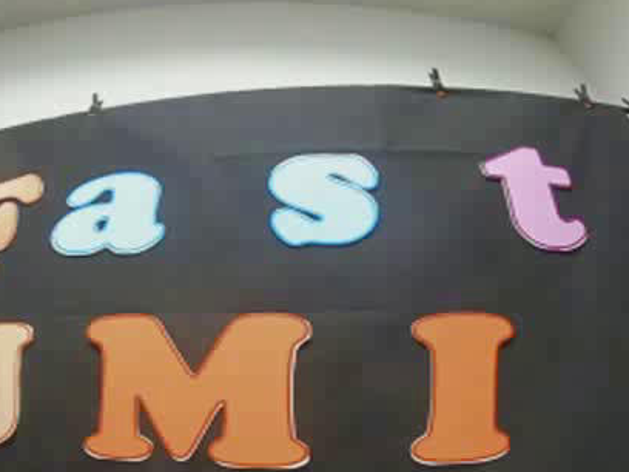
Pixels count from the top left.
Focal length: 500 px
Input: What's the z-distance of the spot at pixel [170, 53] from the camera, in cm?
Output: 144.6 cm
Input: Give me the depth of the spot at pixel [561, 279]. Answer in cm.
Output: 78.6 cm
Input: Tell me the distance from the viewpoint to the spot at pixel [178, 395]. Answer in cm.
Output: 70.1 cm
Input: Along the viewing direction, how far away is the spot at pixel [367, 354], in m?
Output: 0.728 m
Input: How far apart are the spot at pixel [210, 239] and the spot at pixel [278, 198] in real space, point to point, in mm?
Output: 139 mm
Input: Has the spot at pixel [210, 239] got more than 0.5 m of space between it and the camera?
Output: Yes
